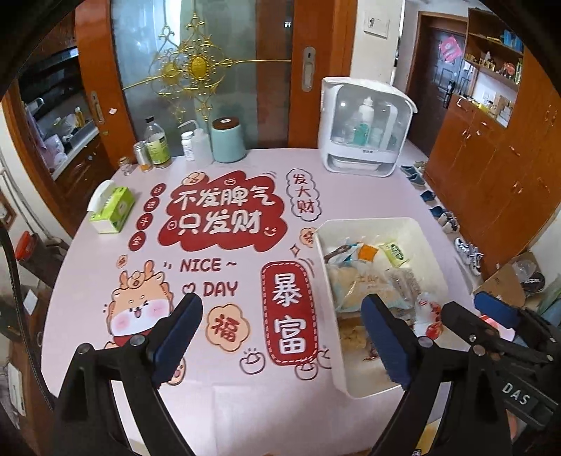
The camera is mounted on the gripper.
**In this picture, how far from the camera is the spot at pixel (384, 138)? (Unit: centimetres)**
The spot at pixel (384, 138) sits about 53.2 centimetres away.

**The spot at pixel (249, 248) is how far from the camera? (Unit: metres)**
Depth: 0.468 metres.

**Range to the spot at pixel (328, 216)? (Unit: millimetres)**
Close to 532 millimetres.

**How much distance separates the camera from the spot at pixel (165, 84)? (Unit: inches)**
Around 20.6 inches.

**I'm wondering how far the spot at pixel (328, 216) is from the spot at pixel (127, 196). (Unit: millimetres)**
Roughly 579 millimetres in a straight line.

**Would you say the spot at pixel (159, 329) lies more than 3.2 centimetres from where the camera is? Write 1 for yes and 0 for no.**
1

